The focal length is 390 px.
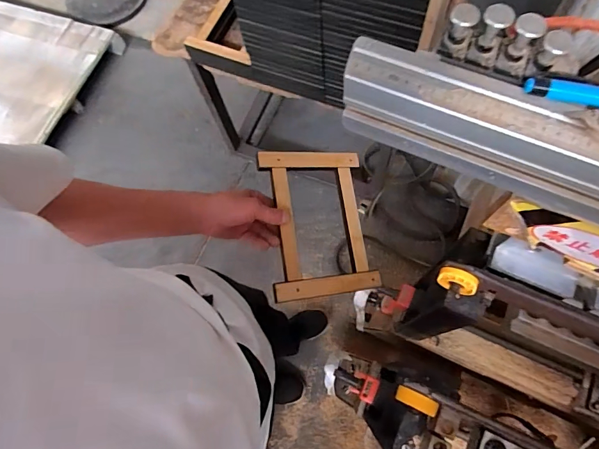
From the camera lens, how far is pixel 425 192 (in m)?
1.647

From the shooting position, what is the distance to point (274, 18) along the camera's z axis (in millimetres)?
786

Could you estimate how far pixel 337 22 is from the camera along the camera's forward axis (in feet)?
2.370

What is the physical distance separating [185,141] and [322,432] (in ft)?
4.866

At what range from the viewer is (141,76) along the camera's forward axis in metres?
2.080

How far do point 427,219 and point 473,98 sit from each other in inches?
54.23

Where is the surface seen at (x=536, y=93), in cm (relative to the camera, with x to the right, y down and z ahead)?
(16.4, -9.0, 26.1)

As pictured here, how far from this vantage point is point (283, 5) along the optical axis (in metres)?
0.744

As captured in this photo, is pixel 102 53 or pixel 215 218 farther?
pixel 102 53

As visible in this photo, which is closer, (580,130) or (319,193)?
(580,130)

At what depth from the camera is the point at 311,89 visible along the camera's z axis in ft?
3.097

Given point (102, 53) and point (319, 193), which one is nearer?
point (319, 193)

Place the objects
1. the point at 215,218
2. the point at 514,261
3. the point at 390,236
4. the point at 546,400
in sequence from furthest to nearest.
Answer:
1. the point at 390,236
2. the point at 546,400
3. the point at 215,218
4. the point at 514,261

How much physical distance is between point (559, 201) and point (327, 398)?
126.0 cm

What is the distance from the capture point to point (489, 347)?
87.6 centimetres

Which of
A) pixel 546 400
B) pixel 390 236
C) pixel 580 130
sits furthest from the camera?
pixel 390 236

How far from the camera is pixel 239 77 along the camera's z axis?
1.027 meters

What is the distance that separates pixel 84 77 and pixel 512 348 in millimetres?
2334

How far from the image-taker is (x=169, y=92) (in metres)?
2.009

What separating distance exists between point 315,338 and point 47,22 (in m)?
2.358

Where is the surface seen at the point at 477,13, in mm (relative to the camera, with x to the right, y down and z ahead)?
(120, -143, 257)

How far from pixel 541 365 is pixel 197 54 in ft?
3.682

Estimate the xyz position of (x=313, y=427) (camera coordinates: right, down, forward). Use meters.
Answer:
(0.050, 0.712, 1.361)
